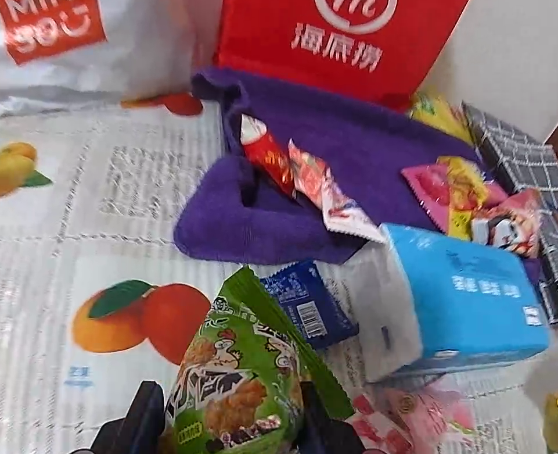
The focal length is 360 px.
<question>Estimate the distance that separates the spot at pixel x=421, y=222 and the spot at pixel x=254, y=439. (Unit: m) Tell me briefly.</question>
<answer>It comes to 0.288 m.</answer>
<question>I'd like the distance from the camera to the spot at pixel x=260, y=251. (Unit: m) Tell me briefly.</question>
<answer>About 0.226 m.</answer>
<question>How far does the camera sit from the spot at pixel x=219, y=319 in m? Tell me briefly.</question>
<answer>About 0.116 m from the camera.</answer>
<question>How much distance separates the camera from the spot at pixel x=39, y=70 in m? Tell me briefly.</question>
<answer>Around 0.246 m.</answer>
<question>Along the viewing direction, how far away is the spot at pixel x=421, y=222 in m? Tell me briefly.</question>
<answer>Roughly 0.322 m.</answer>
